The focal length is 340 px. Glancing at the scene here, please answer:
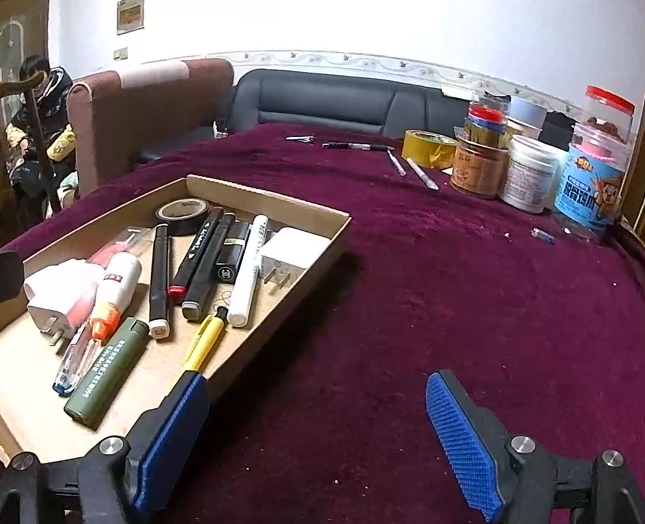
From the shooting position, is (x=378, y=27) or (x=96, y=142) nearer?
(x=96, y=142)

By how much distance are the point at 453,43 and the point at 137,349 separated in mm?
1798

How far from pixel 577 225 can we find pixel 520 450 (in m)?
0.483

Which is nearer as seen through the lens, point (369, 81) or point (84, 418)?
point (84, 418)

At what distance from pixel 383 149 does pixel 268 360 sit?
21.51 inches

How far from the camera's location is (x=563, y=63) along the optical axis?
1.182m

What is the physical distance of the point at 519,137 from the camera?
461 mm

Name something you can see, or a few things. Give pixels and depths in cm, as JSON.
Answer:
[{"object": "yellow pen", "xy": [204, 340], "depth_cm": 20.1}, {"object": "shallow cardboard tray", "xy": [327, 246], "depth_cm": 25.3}, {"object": "green lighter", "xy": [108, 372], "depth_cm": 16.4}, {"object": "yellow tape roll", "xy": [427, 147], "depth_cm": 57.3}]

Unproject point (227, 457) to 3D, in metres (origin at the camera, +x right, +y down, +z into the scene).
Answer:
(-0.048, 0.097, 0.148)

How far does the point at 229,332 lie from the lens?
0.219 metres

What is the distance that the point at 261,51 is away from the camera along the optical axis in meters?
1.673

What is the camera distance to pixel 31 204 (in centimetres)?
126.1

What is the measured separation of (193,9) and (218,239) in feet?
7.147

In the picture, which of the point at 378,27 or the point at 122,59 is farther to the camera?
the point at 122,59

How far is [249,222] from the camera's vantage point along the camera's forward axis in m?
0.344

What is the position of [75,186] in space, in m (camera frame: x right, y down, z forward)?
(-1.134, -0.368, 1.271)

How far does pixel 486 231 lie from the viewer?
0.390 meters

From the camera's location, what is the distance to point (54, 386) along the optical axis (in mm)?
151
